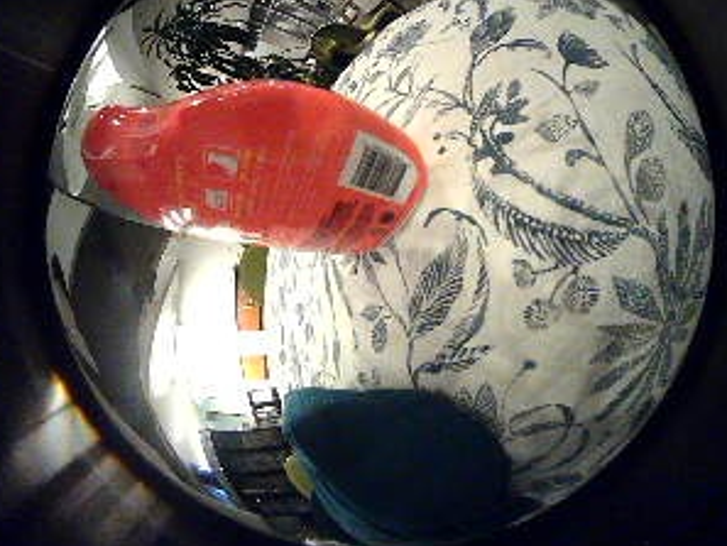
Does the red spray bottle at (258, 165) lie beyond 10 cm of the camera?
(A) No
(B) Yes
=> A
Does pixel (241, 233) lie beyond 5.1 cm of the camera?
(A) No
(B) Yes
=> B
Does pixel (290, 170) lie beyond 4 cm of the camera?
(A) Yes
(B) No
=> A
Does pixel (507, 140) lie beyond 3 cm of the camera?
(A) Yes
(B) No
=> A
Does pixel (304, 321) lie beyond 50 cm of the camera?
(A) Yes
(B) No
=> B
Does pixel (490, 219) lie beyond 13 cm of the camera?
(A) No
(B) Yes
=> A
